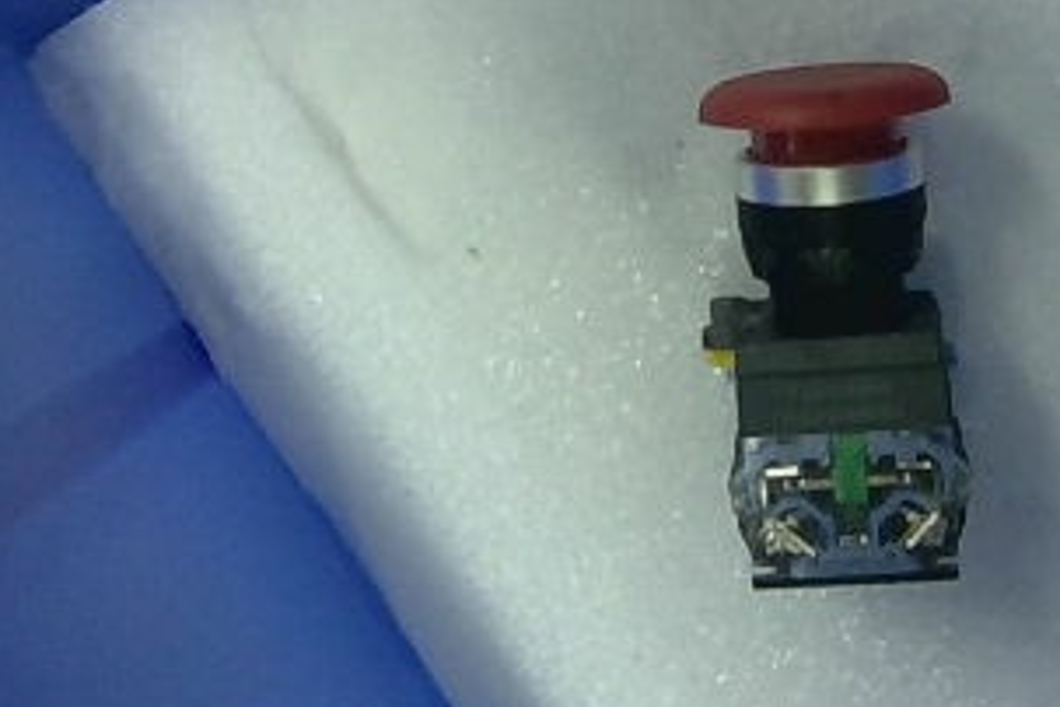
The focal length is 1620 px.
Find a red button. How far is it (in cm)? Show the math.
Pixel: (816, 113)
Opposite edges: (701, 113), (918, 113)
Span in pixels = 918 - 701 = 217 px
Physical span ≈ 3.2 cm
Depth = focal length * physical span / span in pixels = 1620 * 3.2 / 217 = 23.9 cm
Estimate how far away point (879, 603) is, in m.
0.276
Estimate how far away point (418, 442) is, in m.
0.273
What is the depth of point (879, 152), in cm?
24.2
